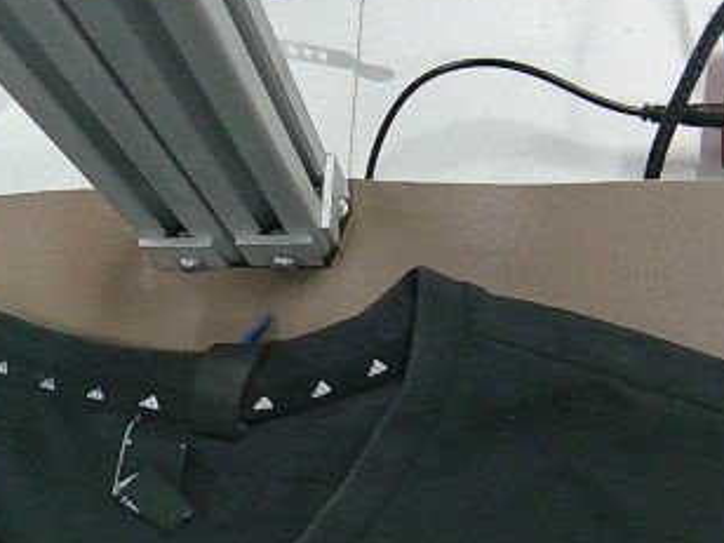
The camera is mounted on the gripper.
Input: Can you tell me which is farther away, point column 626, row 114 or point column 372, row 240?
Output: Point column 626, row 114
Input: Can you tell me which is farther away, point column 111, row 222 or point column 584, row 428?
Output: Point column 111, row 222
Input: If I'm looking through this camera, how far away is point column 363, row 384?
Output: ~35.1 cm
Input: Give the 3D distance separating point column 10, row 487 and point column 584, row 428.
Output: ~18.8 cm
